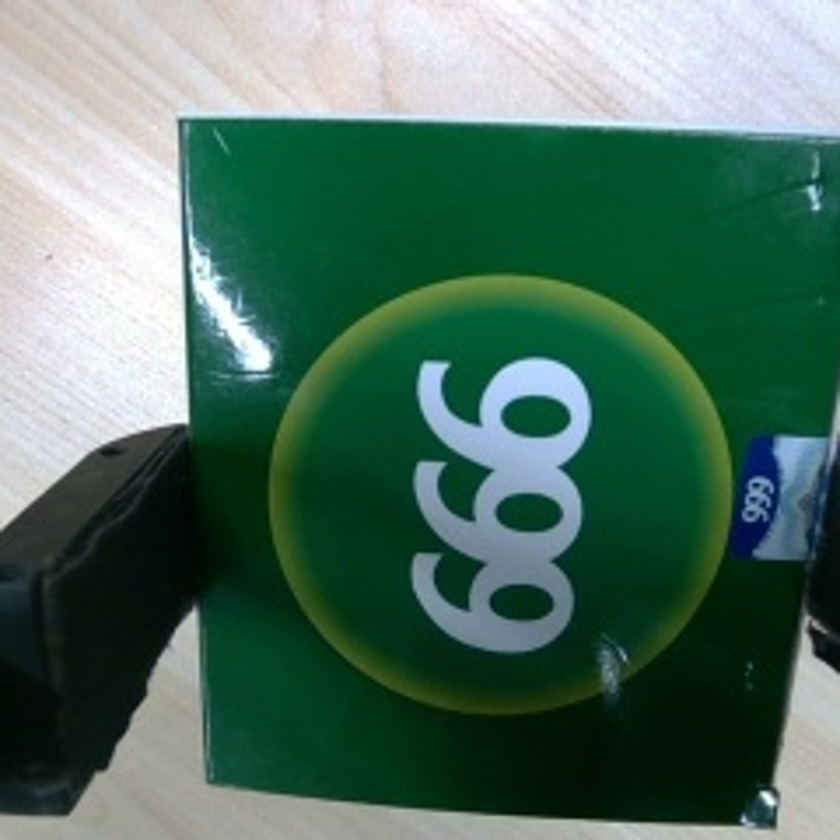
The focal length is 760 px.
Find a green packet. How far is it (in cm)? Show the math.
Location: (523, 313)
Edge pixels: (195, 457), (821, 481)
Span in the image = sqrt((821 - 195)^2 + (481 - 457)^2) = 626 px
True span ≈ 7.0 cm
Depth = focal length * true span / span in the image = 760 * 7.0 / 626 = 8.5 cm
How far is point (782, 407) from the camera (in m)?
0.080
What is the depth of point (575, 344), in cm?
8.0
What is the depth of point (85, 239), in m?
0.159
